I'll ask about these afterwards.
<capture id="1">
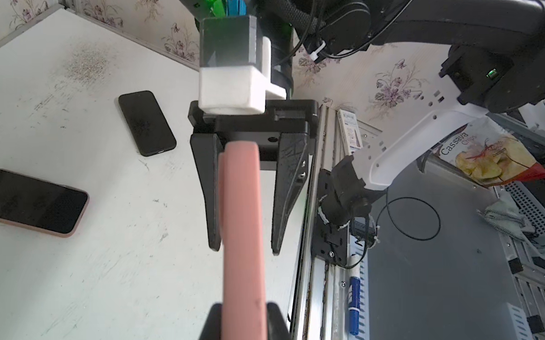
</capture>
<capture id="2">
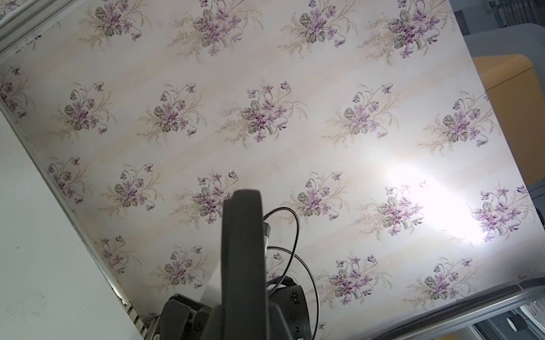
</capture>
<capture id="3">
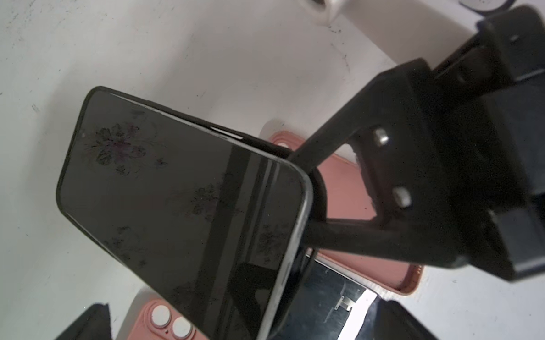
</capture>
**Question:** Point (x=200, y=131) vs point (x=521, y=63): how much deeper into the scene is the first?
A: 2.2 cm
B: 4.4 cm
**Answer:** B

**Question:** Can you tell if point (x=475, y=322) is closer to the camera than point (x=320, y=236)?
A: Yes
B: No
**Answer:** B

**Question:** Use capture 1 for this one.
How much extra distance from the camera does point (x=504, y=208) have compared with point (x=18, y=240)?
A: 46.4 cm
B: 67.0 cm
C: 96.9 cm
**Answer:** A

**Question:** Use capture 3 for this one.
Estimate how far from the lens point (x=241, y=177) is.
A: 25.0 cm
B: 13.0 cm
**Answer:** B

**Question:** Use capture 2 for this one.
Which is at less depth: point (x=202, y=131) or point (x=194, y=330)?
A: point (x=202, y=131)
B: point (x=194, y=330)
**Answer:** B

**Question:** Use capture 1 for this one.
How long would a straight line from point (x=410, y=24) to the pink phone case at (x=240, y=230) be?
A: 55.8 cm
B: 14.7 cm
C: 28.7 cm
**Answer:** C

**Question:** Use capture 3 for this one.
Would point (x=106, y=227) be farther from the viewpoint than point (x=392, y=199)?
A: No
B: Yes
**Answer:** B

